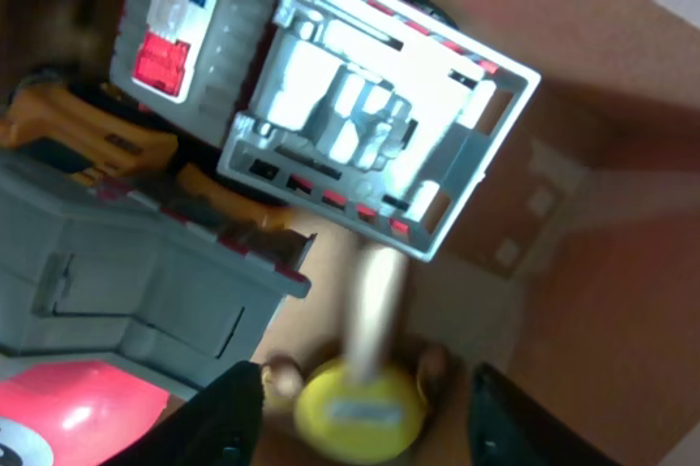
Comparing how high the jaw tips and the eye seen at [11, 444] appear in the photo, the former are higher.
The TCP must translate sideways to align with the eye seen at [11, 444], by 90 millimeters to the left.
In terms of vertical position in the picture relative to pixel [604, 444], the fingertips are further up.
